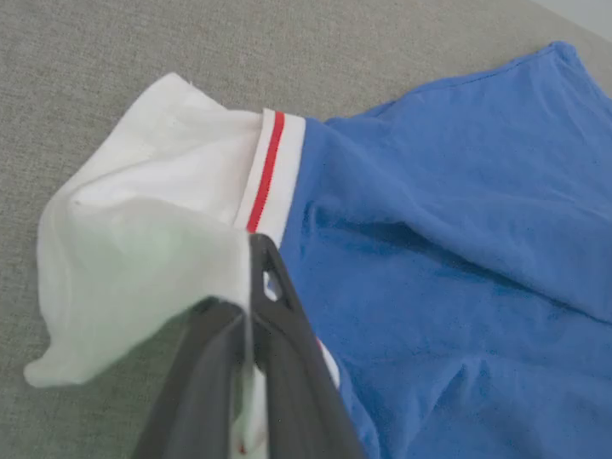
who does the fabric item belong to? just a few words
can't tell from the photo

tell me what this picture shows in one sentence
a dark gripper reaches in over a blue and white piece of fabric with a red stripe, lying on a plain grayish surface.

From the garment at pixel (506, 269), how far is the surface at (389, 329), in cm? Number only.
6.7

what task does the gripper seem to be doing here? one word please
folding

